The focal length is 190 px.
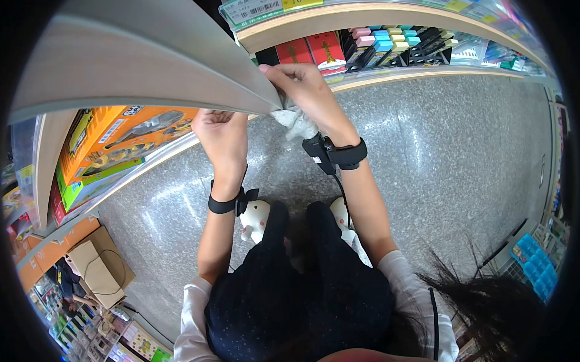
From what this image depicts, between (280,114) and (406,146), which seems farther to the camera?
(406,146)

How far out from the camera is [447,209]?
0.510 meters

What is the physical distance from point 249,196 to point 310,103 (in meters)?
0.161

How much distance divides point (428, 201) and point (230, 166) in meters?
0.613

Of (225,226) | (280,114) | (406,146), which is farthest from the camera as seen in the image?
(406,146)

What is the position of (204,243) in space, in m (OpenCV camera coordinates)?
(-0.138, 0.103, 0.272)

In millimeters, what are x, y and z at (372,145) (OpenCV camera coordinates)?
(224, -95, 469)

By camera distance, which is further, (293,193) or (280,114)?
(293,193)

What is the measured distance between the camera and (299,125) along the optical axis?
255 mm

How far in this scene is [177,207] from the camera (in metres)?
0.578

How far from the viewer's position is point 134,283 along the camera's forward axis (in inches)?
30.75

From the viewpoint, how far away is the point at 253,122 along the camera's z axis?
481 millimetres

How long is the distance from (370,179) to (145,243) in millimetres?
929

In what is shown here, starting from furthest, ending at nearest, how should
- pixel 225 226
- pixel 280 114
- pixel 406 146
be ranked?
1. pixel 406 146
2. pixel 225 226
3. pixel 280 114

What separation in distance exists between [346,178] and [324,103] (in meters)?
0.120

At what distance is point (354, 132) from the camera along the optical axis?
8.95 inches

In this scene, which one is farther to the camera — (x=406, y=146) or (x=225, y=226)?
(x=406, y=146)

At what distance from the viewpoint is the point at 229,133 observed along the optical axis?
202 mm

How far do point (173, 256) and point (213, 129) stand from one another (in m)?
0.724

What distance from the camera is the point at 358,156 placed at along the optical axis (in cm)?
23.6

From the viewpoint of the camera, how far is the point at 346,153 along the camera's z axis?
0.241 metres

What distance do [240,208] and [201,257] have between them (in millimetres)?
127

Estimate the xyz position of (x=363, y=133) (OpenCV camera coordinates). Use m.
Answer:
(0.197, -0.127, 0.463)
